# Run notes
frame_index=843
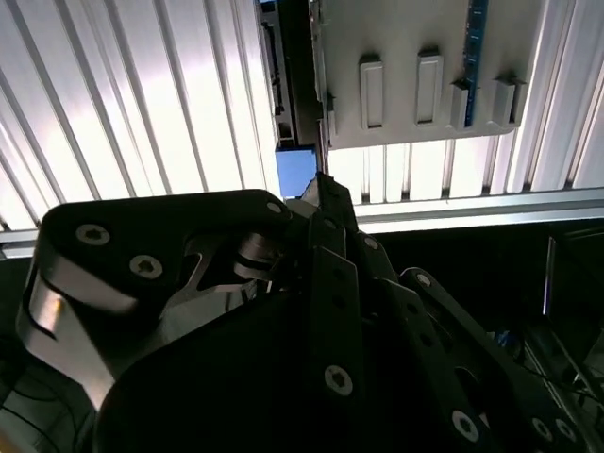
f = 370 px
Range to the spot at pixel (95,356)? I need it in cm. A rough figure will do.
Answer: 7cm
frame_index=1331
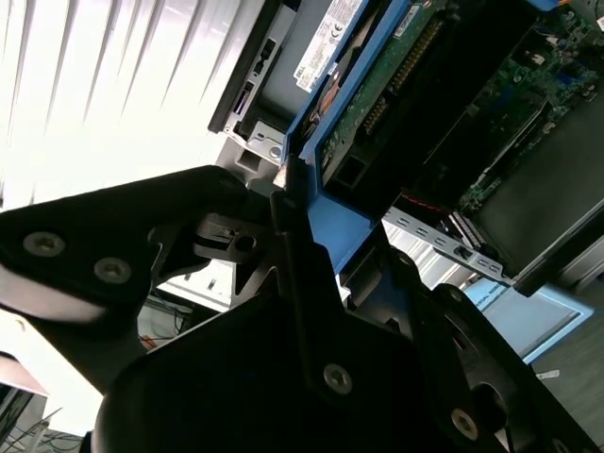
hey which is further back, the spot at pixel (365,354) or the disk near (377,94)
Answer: the disk near (377,94)
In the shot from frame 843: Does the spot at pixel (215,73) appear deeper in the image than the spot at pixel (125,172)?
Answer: no
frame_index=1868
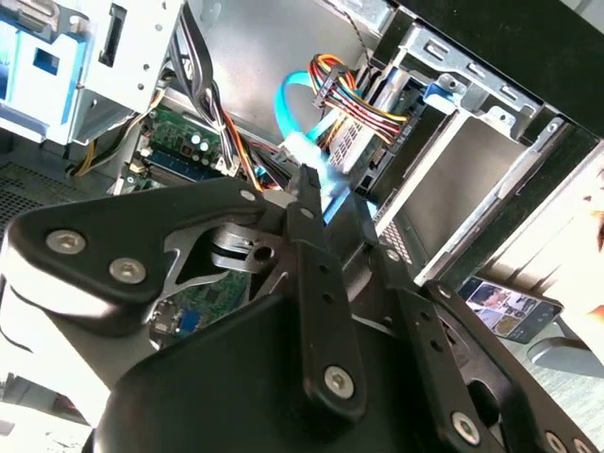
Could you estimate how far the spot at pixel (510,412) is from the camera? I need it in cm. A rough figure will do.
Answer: 9cm
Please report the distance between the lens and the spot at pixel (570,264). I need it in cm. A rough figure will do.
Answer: 46cm
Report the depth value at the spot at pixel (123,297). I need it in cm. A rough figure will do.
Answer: 6cm
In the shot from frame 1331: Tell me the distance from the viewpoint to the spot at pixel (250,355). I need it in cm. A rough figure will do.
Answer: 7cm
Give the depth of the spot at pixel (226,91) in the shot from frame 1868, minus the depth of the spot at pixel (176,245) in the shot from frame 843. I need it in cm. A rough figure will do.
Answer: 26cm
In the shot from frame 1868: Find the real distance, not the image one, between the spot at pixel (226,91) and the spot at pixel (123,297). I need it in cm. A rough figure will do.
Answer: 32cm
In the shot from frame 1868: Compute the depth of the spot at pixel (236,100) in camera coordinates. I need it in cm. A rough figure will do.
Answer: 35cm
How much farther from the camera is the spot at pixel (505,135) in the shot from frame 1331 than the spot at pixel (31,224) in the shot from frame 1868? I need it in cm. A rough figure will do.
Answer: 33cm
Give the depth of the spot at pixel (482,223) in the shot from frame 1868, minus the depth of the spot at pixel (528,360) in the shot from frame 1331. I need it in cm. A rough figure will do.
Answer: -44cm
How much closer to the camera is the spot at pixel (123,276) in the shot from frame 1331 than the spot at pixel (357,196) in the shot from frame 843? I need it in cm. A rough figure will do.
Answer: 31cm
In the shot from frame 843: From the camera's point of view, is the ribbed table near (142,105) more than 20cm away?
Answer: yes
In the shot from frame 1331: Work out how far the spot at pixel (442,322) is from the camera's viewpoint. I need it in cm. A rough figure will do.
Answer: 9cm
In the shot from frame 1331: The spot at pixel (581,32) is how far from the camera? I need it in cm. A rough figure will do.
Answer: 39cm
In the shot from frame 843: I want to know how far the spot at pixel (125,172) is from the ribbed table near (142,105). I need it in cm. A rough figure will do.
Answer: 7cm
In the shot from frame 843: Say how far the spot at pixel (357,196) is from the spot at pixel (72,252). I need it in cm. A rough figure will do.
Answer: 33cm
